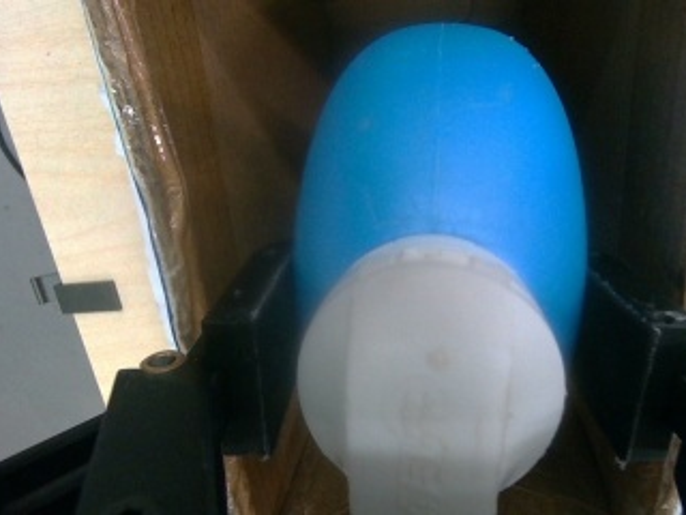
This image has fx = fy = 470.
Work out how far the blue bottle at pixel <442, 204> is from the camera's viewpoint.
7.1 centimeters
Kindly provide the distance between the point at <33, 179> and the point at <522, 219>.
32.3 centimeters
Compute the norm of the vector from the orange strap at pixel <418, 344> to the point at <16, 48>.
I don't see any orange strap in this image.
